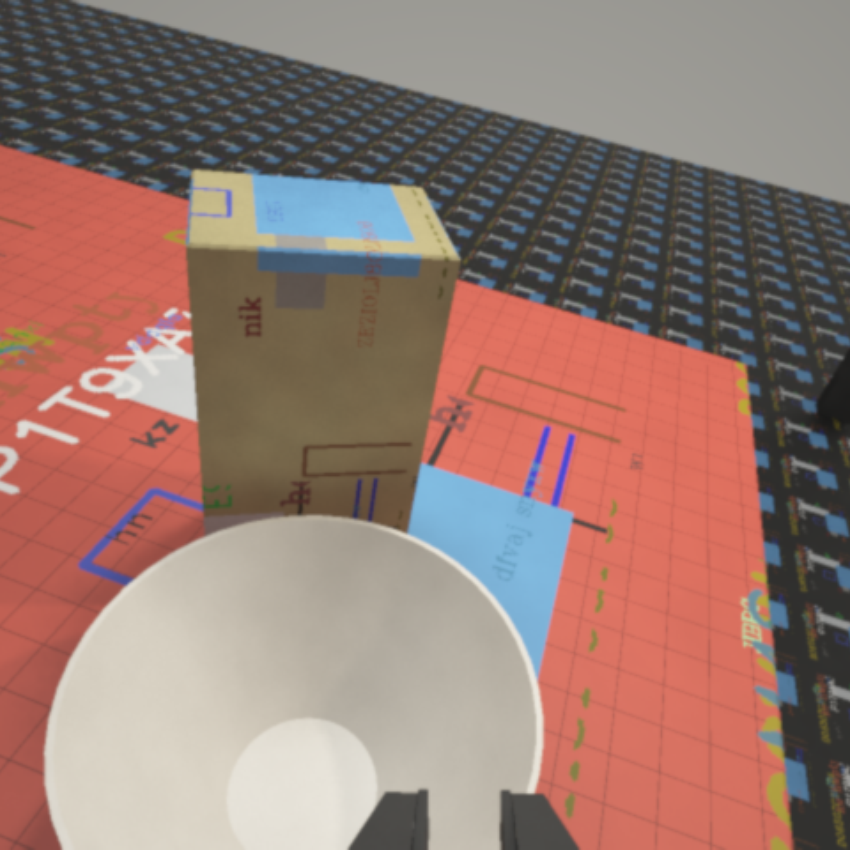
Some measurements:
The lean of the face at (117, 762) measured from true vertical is 33°.
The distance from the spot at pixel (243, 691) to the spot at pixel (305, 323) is 11.6 cm.
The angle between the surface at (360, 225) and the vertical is 90°.
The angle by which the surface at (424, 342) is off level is 90°.
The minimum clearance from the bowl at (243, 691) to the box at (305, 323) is 1.2 cm.
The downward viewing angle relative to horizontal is 38°.
